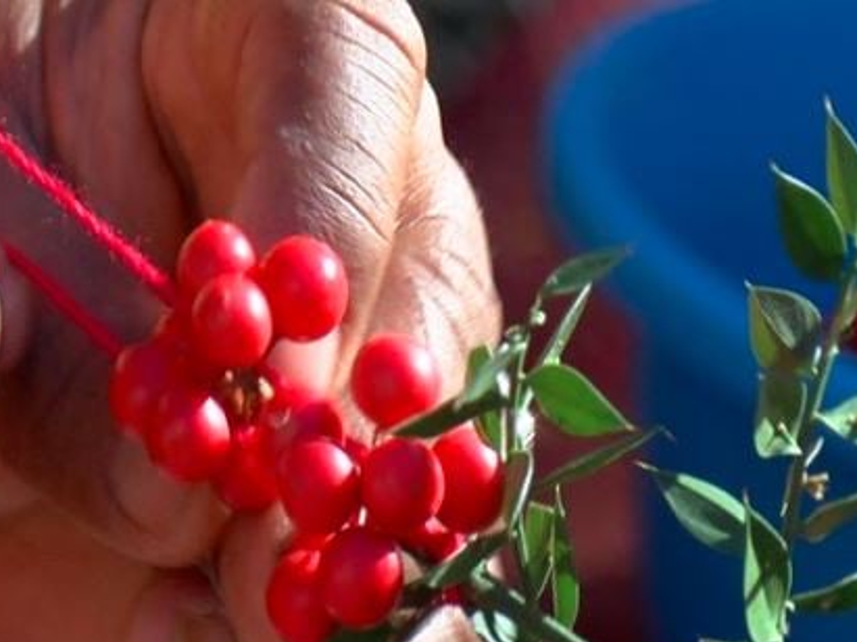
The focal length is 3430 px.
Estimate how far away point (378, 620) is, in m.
0.348
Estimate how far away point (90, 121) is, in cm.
47.0
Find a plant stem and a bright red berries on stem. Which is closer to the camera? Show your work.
Plant stem: at (797, 486), depth ≈ 33.0 cm
Bright red berries on stem: at (303, 430), depth ≈ 36.5 cm
Depths: 33.0 < 36.5
Answer: plant stem
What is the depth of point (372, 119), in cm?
42.6
